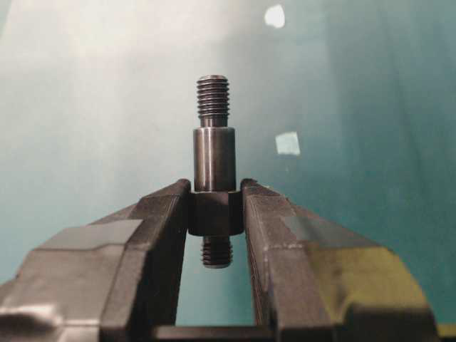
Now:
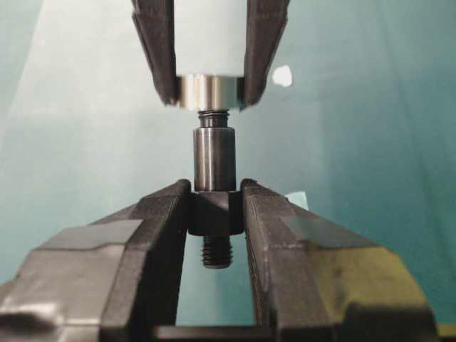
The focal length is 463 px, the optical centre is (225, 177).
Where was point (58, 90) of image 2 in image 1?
[45, 34]
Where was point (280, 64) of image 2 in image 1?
[272, 4]
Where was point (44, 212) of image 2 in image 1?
[35, 156]
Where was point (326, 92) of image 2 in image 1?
[319, 33]
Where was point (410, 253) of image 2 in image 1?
[399, 192]
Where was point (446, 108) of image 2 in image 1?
[439, 49]
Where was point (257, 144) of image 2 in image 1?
[249, 87]
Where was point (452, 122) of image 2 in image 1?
[445, 63]
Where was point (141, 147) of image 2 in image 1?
[131, 90]
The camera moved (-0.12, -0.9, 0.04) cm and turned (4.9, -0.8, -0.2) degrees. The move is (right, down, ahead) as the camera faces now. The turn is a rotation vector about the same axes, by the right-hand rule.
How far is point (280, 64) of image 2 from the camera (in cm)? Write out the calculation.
Same point in image 1: (272, 4)
Lens distortion: small
Without the rotation = (272, 4) rotated by (-4.9, 0.8, 0.2) degrees = (278, 48)
Disparity in y = 48 - 64 = -16 px
Pixels from centre = 48 - 177 = -129 px
Depth = (focal length · move down - pixels from centre · move ahead) / disparity = (463 · (-0.9) - (-129) · 0.04) / (-16) = (-416.7 - (-5.16)) / (-16) = -411.54 / (-16) = 25.7 cm
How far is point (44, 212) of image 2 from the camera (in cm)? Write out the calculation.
Same point in image 1: (35, 156)
Lens distortion: small
Without the rotation = (35, 156) rotated by (-4.9, 0.8, 0.2) degrees = (43, 195)
Disparity in y = 195 - 212 = -17 px
Pixels from centre = 195 - 177 = 18 px
Depth = (focal length · move down - pixels from centre · move ahead) / disparity = (463 · (-0.9) - 18 · 0.04) / (-17) = (-416.7 - 0.72) / (-17) = -417.42 / (-17) = 24.6 cm
